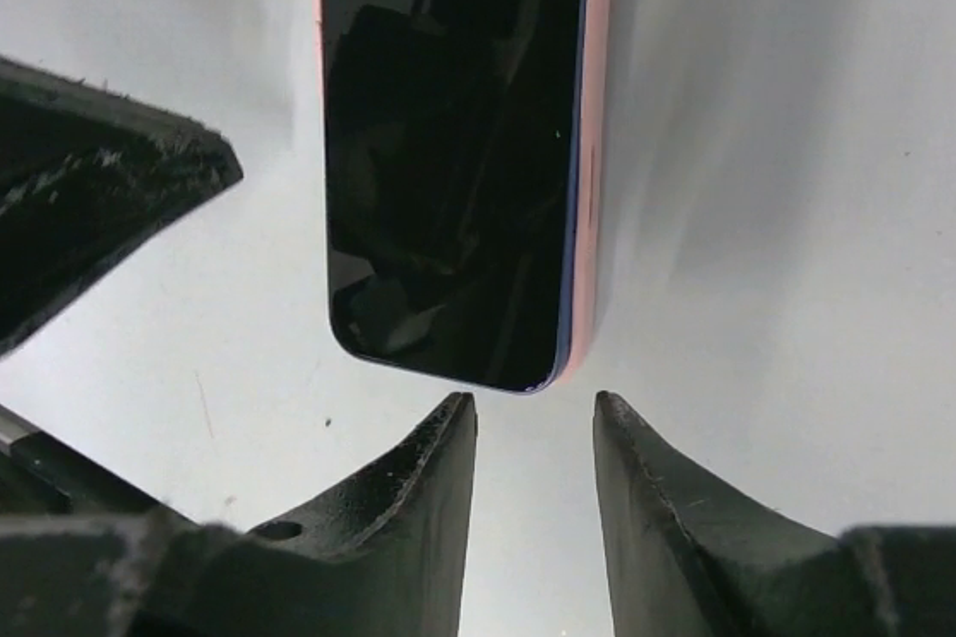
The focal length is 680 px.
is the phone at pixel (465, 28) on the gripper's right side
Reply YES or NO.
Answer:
NO
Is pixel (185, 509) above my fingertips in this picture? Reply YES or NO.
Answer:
NO.
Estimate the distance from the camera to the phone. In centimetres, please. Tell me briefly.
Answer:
Approximately 15.8 cm.
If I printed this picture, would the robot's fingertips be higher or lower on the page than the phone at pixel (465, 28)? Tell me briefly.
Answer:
In the picture, the robot's fingertips appear lower than the phone at pixel (465, 28).
